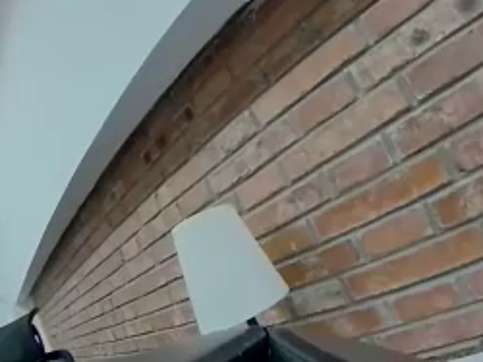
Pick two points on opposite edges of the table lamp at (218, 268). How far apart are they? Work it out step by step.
Actual size ≈ 12.6 cm
Endpoints: (187, 278), (264, 254)
Size in the image = sqrt((264 - 187)^2 + (278 - 254)^2) = 81 px
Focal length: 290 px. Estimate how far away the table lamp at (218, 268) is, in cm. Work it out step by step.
Depth = focal length * actual size / size in the image = 290 * 12.6 / 81 = 45.1 cm
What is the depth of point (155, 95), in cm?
60.9
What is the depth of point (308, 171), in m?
0.496
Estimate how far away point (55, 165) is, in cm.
81.4
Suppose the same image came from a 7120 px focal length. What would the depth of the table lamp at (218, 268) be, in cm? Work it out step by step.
Depth = focal length * actual size / size in the image = 7120 * 12.6 / 81 = 1107.6 cm
